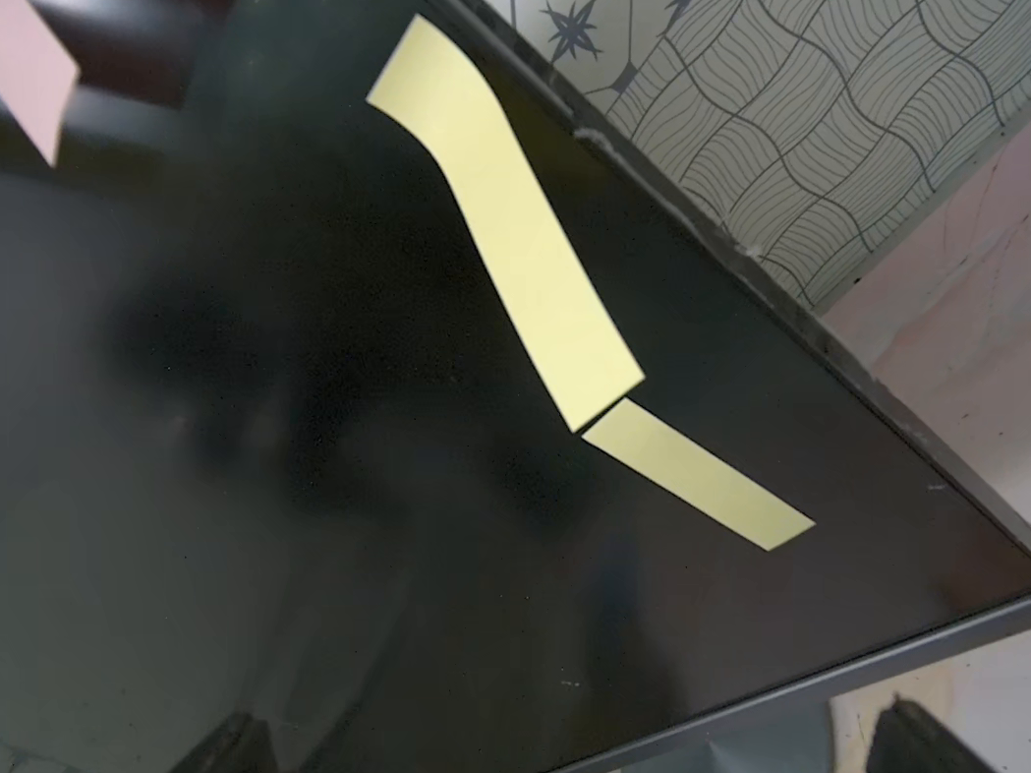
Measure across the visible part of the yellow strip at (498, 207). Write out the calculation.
Physical size ≈ 7.3 cm
Edge pixels: (398, 44), (616, 399)
Apparent size = sqrt((616 - 398)^2 + (399 - 44)^2) = 417 px
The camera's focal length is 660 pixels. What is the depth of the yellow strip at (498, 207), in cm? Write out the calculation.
Distance from the camera = focal length * physical size / apparent size = 660 * 7.3 / 417 = 11.6 cm
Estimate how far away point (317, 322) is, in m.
0.165
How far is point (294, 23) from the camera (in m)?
0.120
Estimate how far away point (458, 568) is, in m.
0.234
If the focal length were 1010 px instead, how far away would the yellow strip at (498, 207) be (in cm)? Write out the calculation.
Distance from the camera = focal length * physical size / apparent size = 1010 * 7.3 / 417 = 17.7 cm
